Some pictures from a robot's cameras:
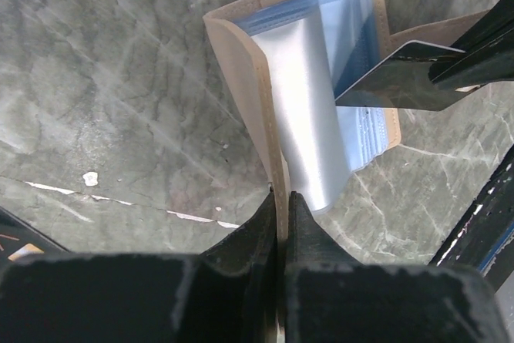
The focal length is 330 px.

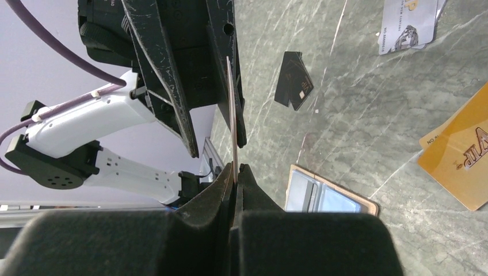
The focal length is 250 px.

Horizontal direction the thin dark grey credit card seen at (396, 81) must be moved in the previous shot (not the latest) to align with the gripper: left.
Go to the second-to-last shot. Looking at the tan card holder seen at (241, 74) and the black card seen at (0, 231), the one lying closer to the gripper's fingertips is the tan card holder.
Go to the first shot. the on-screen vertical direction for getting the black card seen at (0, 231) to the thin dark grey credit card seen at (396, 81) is up
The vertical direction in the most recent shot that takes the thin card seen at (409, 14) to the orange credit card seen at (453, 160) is down.
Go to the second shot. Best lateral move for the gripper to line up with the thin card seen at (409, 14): right.
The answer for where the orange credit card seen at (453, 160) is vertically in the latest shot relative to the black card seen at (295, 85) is down.
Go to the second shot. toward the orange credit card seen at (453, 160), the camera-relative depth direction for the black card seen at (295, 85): closer
